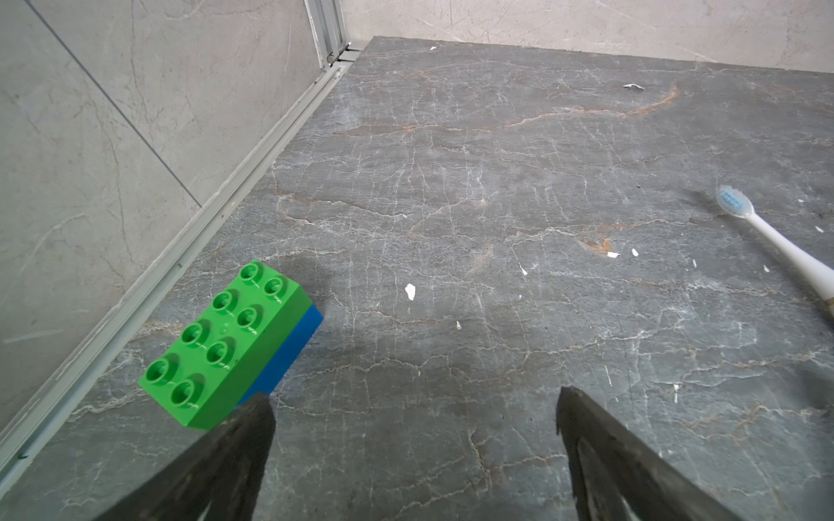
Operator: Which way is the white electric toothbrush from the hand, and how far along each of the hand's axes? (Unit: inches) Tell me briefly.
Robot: Estimate: 7.9 inches to the right, 1.2 inches up and 4.5 inches forward.
